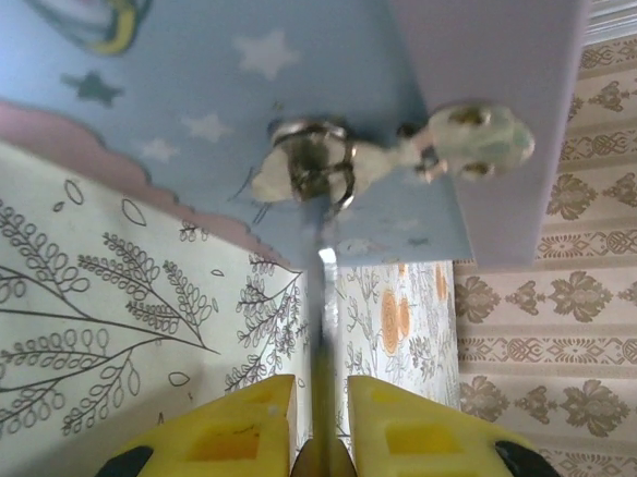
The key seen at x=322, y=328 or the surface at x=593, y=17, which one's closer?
key seen at x=322, y=328

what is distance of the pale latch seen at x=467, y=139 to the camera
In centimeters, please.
5.4

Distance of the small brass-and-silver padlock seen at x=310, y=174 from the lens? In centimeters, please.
6.0

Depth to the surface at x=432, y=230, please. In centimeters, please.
9.1

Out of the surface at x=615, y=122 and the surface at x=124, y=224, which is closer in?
surface at x=124, y=224

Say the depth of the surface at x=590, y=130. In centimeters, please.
61.0

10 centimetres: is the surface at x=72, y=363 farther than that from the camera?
No

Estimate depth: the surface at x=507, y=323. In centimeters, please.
59.7

